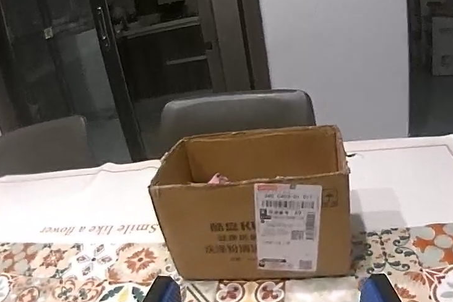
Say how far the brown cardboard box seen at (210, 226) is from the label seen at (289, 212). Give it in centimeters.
approx. 9.7 centimeters

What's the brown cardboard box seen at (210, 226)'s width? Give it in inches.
approx. 9.0 inches

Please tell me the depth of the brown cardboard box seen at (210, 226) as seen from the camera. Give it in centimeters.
approx. 44.7 centimeters

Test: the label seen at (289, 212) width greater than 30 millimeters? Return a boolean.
true

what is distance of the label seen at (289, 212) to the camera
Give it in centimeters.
approx. 42.6 centimeters

